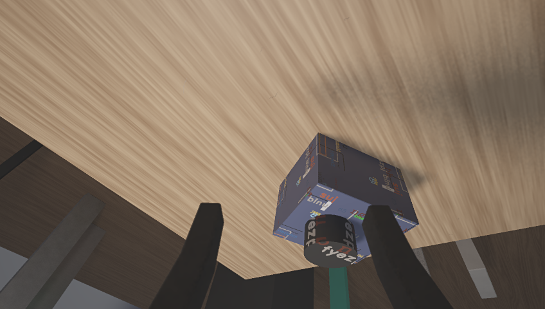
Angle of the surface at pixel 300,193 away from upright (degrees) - 0 degrees
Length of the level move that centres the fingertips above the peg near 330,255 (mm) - 115mm
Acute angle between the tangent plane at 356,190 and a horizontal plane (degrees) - 90 degrees
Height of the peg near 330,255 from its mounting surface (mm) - 27mm
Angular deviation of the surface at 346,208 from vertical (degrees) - 90 degrees
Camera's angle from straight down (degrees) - 42 degrees
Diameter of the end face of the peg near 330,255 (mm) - 46mm
